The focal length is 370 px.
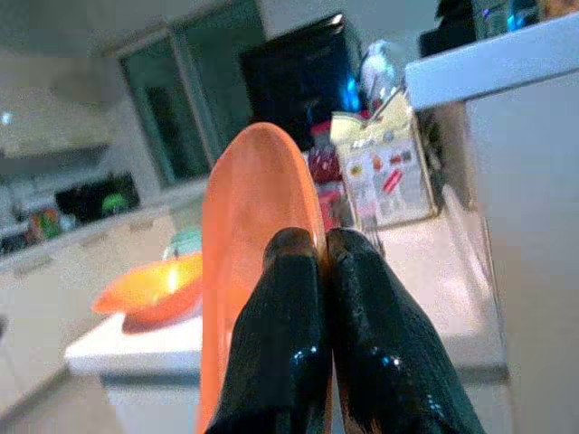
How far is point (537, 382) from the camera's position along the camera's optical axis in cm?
32.2

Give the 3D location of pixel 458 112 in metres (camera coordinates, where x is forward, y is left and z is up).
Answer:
(0.280, -0.130, 0.077)

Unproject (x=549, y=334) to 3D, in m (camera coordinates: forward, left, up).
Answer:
(0.304, -0.218, -0.103)

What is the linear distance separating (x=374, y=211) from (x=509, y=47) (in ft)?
1.404

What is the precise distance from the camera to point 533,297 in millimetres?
298

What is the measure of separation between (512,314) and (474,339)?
40 millimetres

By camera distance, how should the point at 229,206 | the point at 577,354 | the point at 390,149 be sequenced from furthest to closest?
1. the point at 390,149
2. the point at 577,354
3. the point at 229,206

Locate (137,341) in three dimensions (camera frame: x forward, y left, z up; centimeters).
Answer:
(51.9, 21.6, -18.5)

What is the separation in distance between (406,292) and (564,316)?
31.0 cm

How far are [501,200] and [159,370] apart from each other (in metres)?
0.441

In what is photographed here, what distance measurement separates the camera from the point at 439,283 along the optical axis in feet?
1.383

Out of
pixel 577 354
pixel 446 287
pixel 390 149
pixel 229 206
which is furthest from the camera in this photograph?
pixel 390 149

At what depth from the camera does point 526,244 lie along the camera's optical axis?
28.6 cm

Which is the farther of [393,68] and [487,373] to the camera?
[393,68]

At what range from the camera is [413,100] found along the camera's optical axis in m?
0.282

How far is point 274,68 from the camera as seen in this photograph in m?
0.887

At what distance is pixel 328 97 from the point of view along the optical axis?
34.05 inches

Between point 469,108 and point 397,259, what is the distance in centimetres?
29.4

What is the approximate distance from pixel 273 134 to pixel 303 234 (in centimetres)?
7.4

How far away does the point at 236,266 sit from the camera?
0.235 metres

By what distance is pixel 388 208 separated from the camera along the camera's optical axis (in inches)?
25.81

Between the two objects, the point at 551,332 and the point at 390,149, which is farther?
the point at 390,149
